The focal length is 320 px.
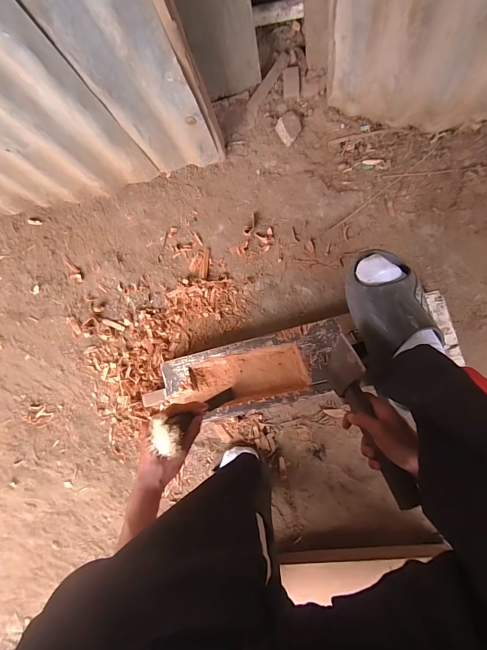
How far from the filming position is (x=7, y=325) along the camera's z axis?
765mm

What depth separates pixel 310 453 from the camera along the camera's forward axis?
64.8 centimetres

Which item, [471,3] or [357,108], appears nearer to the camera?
[471,3]

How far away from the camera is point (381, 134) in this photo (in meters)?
0.64

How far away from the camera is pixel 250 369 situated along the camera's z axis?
2.092 ft

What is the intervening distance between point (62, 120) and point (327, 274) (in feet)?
1.70

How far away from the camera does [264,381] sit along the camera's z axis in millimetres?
631

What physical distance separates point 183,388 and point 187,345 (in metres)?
0.10

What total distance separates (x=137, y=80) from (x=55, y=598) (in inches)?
22.39

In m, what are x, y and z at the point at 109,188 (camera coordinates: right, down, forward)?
(-0.284, -0.288, 0.669)

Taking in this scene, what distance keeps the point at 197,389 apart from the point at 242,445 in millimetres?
154

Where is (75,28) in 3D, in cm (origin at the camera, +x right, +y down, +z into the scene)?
(-18.8, -33.1, 35.4)

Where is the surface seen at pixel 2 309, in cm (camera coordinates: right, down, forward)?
(-58.5, -3.6, 76.7)

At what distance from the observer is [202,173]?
68.0 cm

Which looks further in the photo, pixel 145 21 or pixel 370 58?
pixel 370 58

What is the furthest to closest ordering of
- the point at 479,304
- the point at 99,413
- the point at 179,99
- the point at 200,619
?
the point at 99,413 > the point at 479,304 > the point at 179,99 > the point at 200,619

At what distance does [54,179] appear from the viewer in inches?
24.20

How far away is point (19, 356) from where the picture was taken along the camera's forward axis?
2.500ft

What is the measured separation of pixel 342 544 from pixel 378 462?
290 mm

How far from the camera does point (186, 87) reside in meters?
0.46

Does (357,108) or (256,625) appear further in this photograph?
(357,108)

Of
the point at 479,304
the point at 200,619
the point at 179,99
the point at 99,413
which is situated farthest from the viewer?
the point at 99,413

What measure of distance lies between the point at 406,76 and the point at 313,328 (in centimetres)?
43.3
